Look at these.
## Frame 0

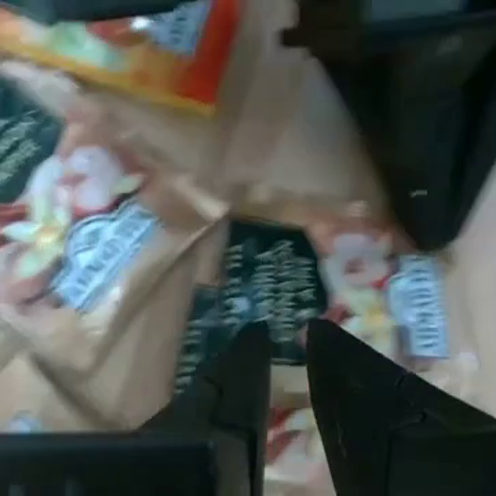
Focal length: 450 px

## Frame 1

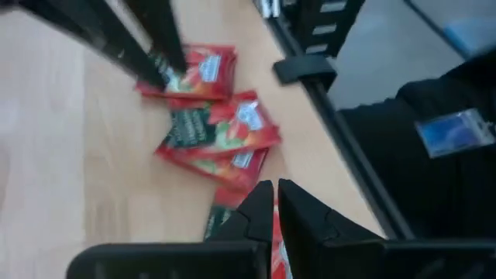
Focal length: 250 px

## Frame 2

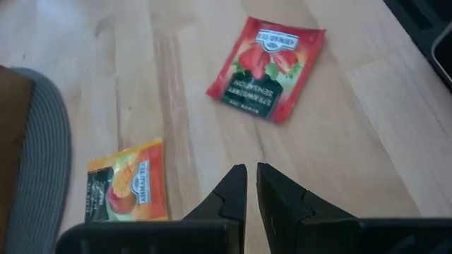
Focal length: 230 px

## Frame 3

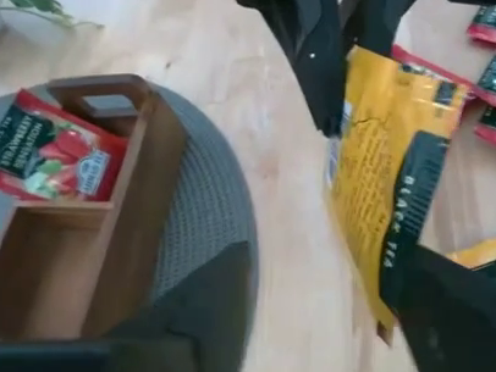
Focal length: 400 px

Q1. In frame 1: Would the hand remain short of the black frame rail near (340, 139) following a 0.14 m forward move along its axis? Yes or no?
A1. No

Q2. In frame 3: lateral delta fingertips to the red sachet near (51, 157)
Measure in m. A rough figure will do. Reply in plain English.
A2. Roughly 0.16 m left for the red sachet near (51, 157).

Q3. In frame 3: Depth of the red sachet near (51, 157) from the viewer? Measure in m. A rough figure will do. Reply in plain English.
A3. It's about 0.25 m away.

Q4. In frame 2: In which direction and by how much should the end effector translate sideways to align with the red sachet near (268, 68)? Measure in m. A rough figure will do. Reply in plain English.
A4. 0.02 m right, roughly.

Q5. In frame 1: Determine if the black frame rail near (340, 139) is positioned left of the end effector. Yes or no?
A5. No

